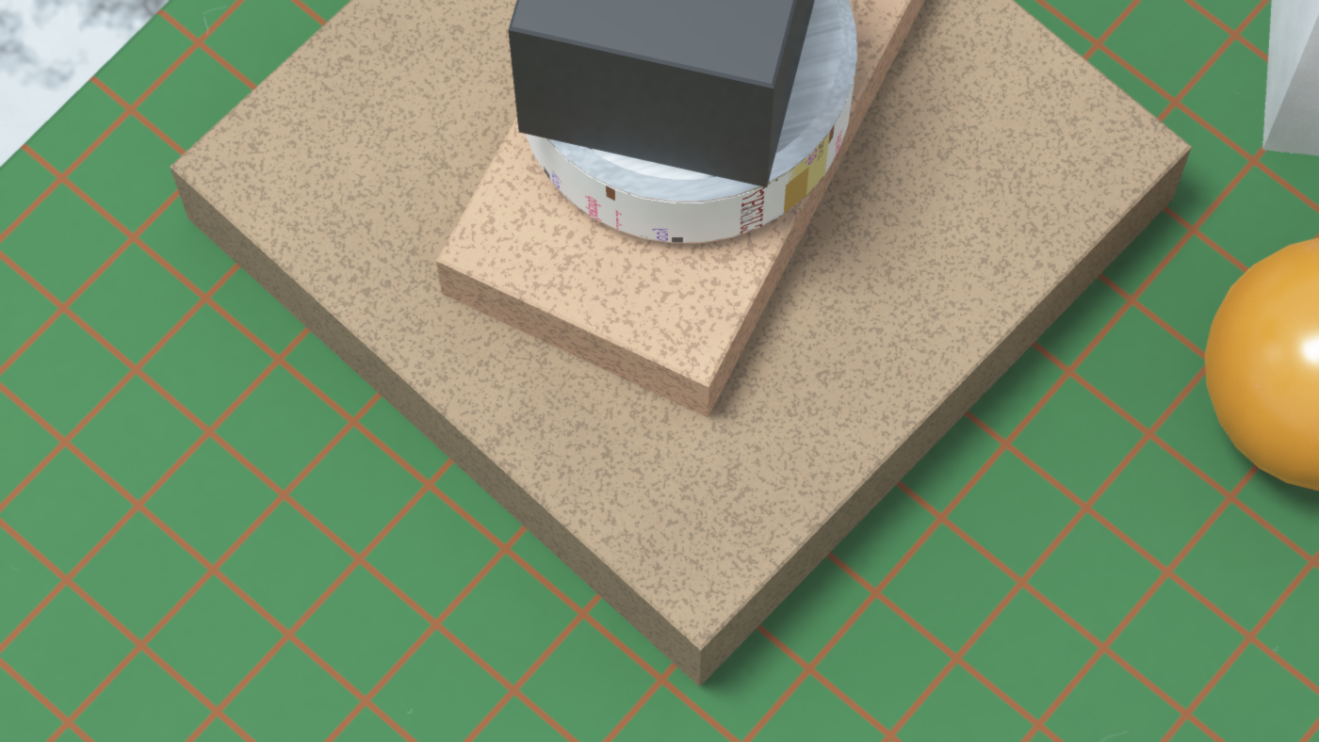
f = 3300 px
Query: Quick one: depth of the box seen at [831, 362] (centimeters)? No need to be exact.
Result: 85
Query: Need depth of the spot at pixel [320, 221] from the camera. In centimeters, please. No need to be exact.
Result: 86
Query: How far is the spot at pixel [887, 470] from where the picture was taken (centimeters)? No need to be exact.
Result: 85
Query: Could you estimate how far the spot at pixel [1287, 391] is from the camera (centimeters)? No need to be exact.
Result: 83
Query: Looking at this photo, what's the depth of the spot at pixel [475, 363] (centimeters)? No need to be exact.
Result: 85
